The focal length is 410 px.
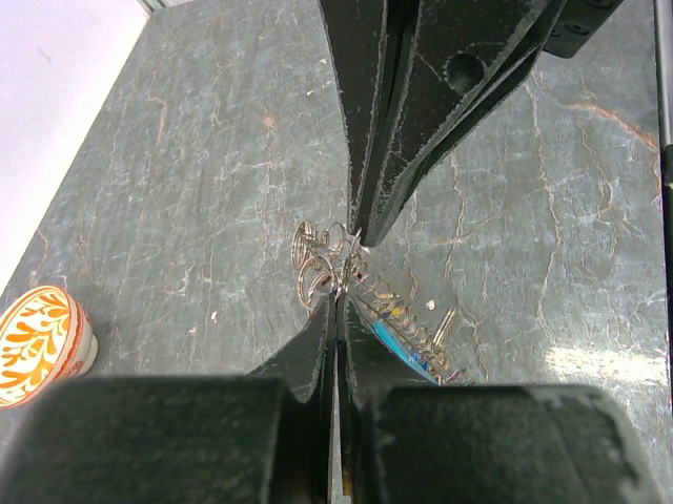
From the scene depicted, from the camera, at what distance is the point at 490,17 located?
0.070 meters

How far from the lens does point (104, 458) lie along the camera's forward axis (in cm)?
3.0

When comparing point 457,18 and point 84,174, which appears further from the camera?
point 84,174

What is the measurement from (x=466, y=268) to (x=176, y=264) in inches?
11.58

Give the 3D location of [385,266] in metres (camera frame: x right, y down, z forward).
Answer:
(0.036, 0.011, 0.343)

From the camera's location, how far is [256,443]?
0.031 metres

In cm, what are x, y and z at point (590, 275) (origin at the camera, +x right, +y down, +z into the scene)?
(17.2, 1.6, 28.3)

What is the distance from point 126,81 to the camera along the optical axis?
0.634 meters

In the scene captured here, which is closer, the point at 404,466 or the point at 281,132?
the point at 404,466

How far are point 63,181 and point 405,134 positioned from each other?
0.639 meters

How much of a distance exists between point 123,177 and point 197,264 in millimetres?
205

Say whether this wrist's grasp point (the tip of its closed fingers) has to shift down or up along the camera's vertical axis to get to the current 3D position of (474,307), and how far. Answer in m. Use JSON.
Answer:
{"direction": "down", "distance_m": 0.021}

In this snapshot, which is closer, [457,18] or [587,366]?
[457,18]

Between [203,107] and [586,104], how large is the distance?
43.2cm

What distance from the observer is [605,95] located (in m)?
0.334

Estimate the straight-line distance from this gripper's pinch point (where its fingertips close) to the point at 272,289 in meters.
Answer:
0.234

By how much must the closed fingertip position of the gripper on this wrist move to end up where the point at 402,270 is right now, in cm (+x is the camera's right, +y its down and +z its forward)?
(5.0, -0.5, 18.7)

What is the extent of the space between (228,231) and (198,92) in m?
0.241

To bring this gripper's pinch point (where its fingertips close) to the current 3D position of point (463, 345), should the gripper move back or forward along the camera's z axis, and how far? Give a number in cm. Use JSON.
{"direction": "forward", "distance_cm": 14.6}

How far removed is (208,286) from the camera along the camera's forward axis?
15.93 inches

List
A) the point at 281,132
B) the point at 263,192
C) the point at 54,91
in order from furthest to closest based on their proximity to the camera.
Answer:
the point at 54,91, the point at 281,132, the point at 263,192

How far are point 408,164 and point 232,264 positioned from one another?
32.1 centimetres

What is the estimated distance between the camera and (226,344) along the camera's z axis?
369mm

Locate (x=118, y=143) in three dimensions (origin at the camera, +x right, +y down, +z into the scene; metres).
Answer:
(-0.312, -0.153, 0.569)

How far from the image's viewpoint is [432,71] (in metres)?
0.085

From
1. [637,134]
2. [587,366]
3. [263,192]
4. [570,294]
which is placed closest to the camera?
[587,366]

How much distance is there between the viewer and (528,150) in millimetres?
338
